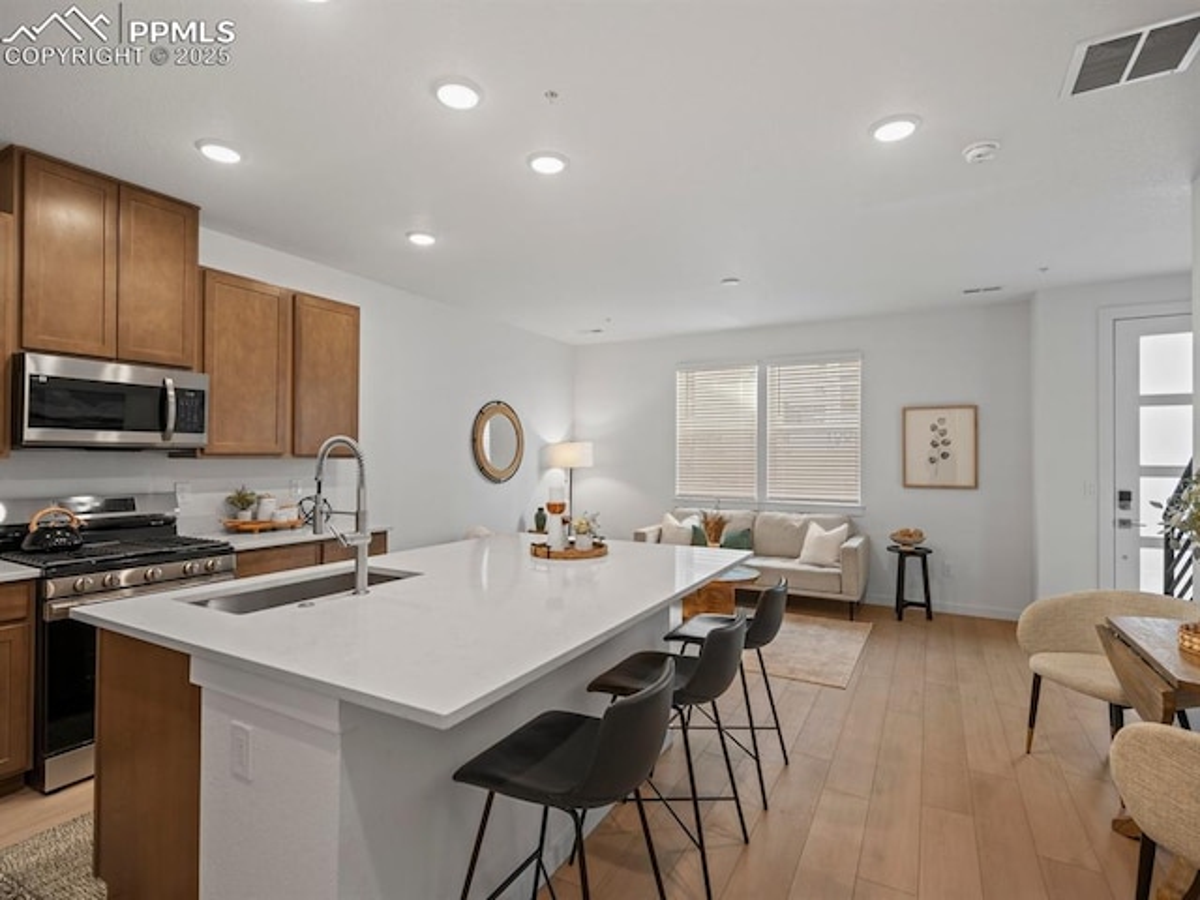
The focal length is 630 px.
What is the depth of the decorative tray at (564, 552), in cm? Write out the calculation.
Edge pixels: (530, 551), (607, 552)
Actual size ~ 34.8 cm
Size in the image = sqrt((607 - 530)**2 + (552 - 551)**2) = 77 px
Distance from the camera = focal length * actual size / size in the image = 630 * 34.8 / 77 = 284.7 cm
